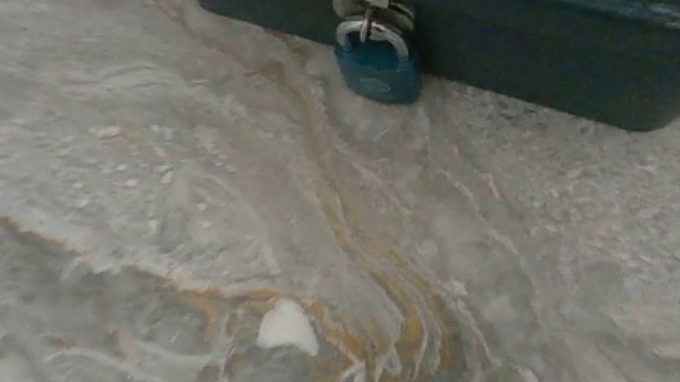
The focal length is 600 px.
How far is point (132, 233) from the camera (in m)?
0.229
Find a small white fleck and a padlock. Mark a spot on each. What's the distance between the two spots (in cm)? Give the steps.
Small white fleck: at (287, 327), depth: about 20.6 cm
Padlock: at (378, 66), depth: about 17.6 cm
Gap in the image plane: about 8.5 cm
Depth gap = 20.6 - 17.6 = 3.0 cm
Total distance = sqrt(gap in the image plane^2 + depth gap^2) = sqrt(8.5^2 + 3.0^2) = 9.0 cm
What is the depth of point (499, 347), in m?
0.183
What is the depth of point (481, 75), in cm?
17.9
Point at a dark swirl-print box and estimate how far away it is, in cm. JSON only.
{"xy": [490, 16], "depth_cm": 13.2}
